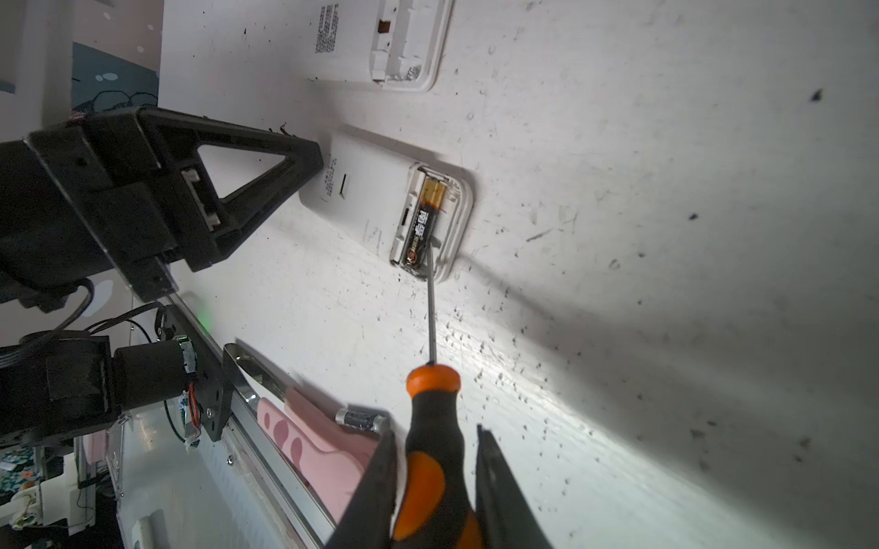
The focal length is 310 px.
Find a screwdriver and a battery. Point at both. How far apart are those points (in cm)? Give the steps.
Screwdriver: pixel (437, 517), depth ≈ 6.3 cm
Battery: pixel (431, 195), depth ≈ 15.3 cm
Gap in the image plane ≈ 8.2 cm
Depth gap = 15.3 - 6.3 = 9.0 cm
Straight-line distance = √(gap in the image plane² + depth gap²) = √(8.2² + 9.0²) = 12.2 cm
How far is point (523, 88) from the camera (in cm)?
13.6
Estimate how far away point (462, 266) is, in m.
0.16
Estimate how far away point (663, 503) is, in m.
0.11
